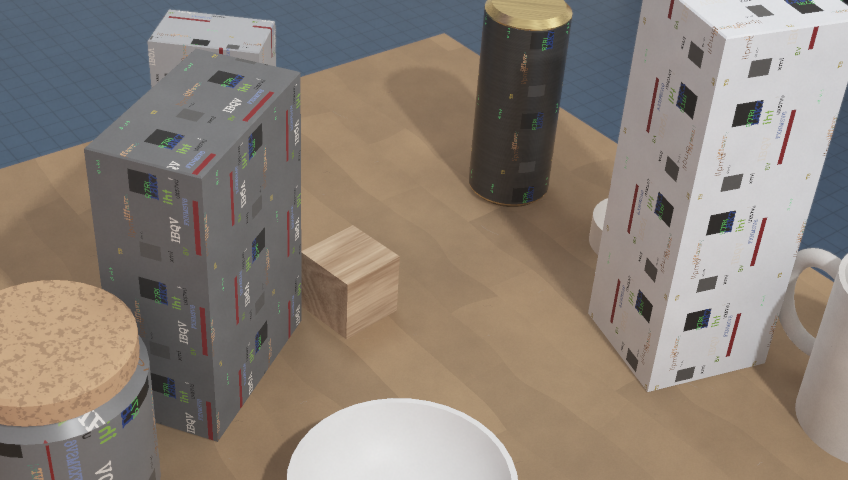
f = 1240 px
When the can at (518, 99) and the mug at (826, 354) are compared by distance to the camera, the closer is the mug.
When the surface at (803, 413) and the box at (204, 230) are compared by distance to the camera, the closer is the box at (204, 230).
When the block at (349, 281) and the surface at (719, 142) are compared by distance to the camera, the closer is the surface at (719, 142).
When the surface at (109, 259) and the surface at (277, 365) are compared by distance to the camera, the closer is the surface at (109, 259).
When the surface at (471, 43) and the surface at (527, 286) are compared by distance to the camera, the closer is the surface at (527, 286).
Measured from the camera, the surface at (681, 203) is 602 millimeters away.
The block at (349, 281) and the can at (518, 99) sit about 167 millimeters from each other.
